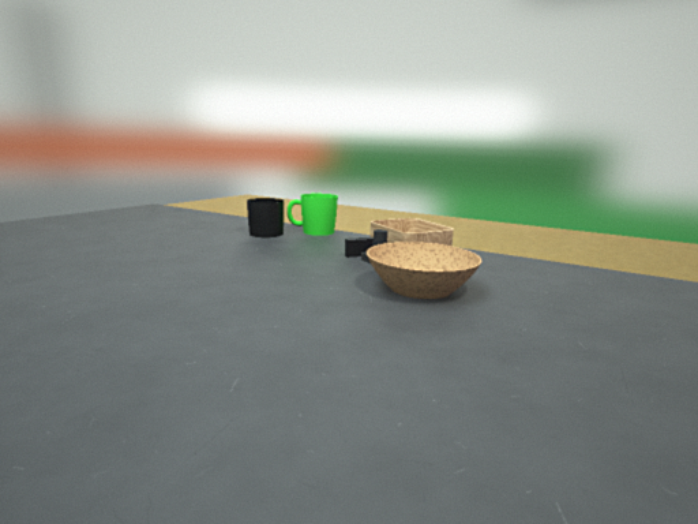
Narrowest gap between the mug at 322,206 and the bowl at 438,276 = 25.6 cm
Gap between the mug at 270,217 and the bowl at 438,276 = 28.4 cm
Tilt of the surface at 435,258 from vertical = 35 deg
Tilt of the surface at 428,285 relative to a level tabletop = 53 deg
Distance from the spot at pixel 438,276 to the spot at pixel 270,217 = 41.1 cm
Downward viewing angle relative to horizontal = 16 deg
